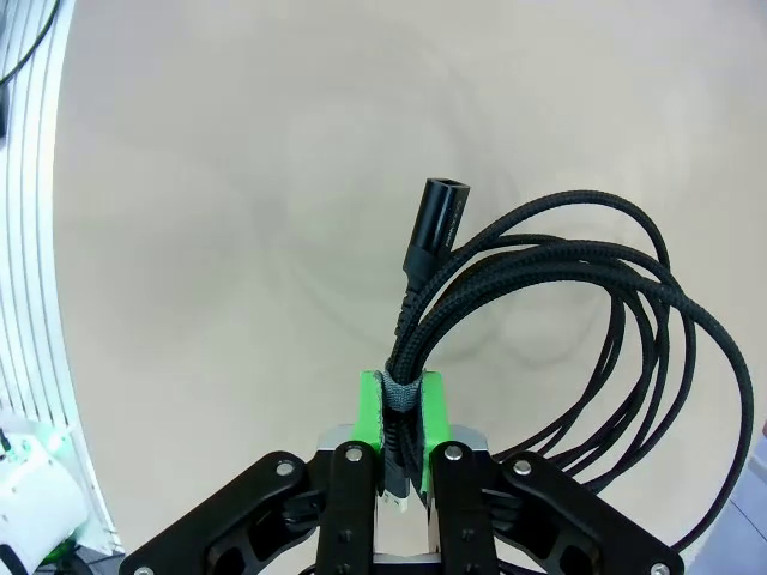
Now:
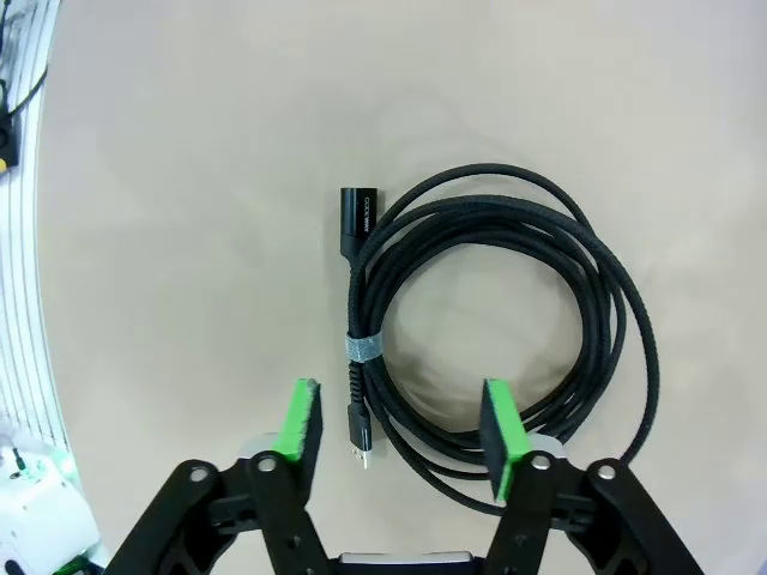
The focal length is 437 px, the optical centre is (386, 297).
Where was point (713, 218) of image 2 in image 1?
[673, 178]
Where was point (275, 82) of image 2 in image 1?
[311, 50]
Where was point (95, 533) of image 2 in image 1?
[83, 512]
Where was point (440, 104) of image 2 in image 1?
[456, 78]
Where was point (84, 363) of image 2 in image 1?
[102, 317]
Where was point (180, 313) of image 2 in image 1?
[212, 258]
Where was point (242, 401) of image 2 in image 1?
[271, 340]
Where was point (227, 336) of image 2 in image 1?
[259, 277]
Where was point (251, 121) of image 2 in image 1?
[288, 84]
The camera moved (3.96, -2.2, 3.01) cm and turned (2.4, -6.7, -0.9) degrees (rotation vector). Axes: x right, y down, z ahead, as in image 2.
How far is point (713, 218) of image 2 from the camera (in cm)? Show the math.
In image 1: (673, 178)
Lens distortion: too large to triangulate
Depth by eye ≈ 17.2 cm
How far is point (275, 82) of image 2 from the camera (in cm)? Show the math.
In image 1: (311, 50)
Lens distortion: too large to triangulate
Depth by eye ≈ 18.6 cm
